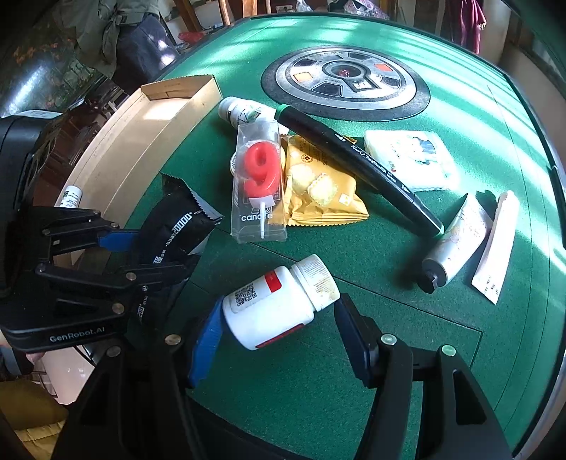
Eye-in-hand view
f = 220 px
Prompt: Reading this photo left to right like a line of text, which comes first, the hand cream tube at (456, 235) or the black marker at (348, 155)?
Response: The black marker.

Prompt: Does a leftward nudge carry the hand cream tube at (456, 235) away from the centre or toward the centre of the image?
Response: Toward the centre.

